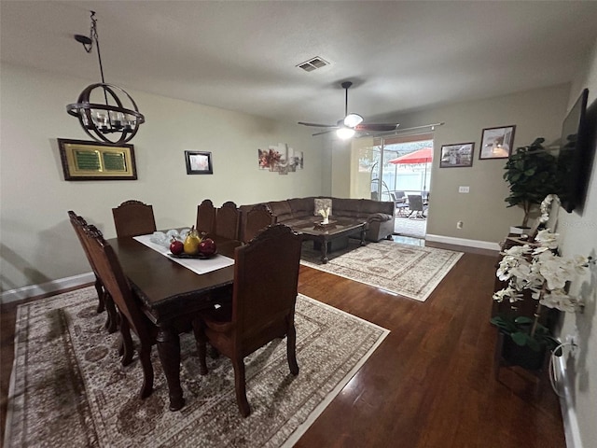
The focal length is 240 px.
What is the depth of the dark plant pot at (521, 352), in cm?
157.0
